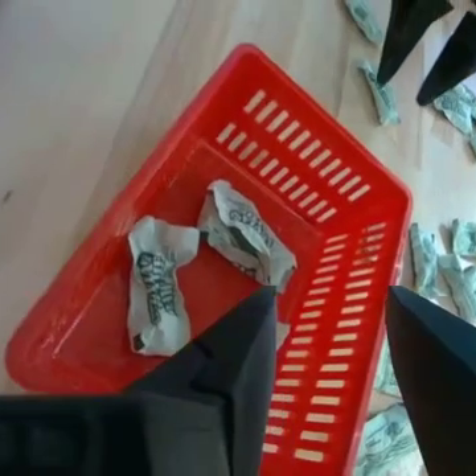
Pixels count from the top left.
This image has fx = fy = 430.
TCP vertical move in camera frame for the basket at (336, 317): Down
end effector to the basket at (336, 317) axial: 76 mm
